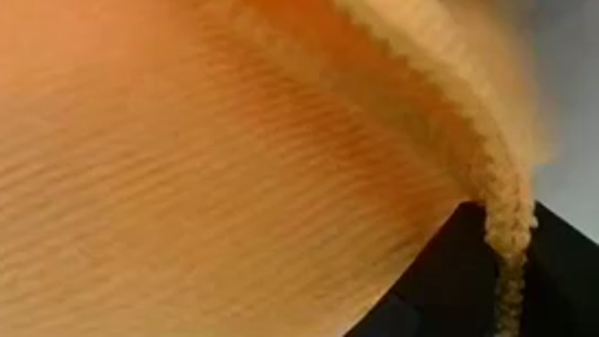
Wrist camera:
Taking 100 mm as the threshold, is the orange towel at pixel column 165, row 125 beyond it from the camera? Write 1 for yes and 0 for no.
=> 1
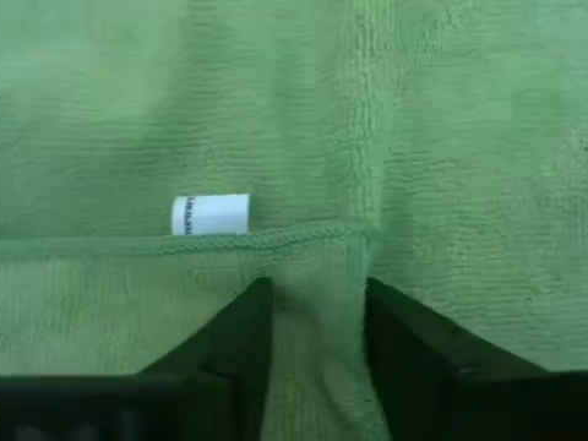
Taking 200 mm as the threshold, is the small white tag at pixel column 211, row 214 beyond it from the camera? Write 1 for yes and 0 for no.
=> 0
